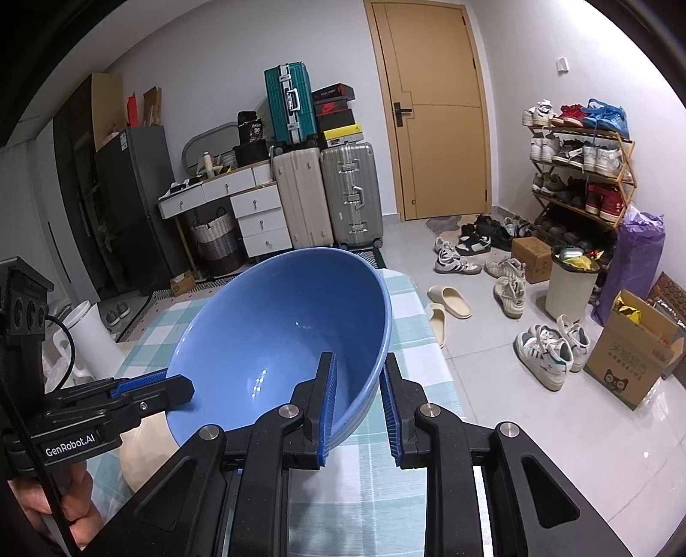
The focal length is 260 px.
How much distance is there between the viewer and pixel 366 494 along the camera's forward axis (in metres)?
0.238

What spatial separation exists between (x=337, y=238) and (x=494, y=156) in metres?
1.815

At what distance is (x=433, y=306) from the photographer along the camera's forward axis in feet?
4.012

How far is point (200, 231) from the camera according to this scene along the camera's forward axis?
73.34 inches

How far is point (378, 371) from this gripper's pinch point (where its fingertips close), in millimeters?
19

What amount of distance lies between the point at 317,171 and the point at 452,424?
190.4 centimetres

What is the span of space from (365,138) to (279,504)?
2505 millimetres

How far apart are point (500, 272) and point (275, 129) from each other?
180.7 centimetres

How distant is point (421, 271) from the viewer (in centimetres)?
163.9

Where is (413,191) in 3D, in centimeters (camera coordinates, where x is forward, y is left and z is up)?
(239.6, -57.9, 100.8)

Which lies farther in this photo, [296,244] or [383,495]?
[296,244]

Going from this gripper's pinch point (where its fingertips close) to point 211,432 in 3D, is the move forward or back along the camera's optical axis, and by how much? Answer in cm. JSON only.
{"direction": "back", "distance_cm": 6.1}

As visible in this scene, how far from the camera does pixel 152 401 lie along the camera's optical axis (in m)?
0.128

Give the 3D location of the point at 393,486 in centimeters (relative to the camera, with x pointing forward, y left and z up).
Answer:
(24.3, -4.6, -22.5)

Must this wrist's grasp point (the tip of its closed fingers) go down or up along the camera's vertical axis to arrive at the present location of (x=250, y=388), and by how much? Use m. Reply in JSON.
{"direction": "down", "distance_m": 0.049}

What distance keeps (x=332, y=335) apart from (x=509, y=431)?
6.61 inches

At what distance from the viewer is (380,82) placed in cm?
178.2

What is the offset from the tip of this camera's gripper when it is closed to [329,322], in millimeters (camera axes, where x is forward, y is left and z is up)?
(93, 23, 12)

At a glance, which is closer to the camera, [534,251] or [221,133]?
[534,251]

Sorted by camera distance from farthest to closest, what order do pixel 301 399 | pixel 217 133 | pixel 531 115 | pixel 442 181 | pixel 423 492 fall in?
pixel 442 181, pixel 217 133, pixel 531 115, pixel 423 492, pixel 301 399

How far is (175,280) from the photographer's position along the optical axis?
6.342 feet

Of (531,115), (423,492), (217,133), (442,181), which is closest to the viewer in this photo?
(423,492)

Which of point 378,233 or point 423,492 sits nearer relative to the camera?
point 423,492

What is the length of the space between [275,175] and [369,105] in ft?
3.652

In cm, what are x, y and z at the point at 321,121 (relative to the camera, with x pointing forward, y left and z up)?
(165.5, 24.9, 130.1)

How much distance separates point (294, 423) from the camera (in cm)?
7.6

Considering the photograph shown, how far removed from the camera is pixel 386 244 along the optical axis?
6.813 feet
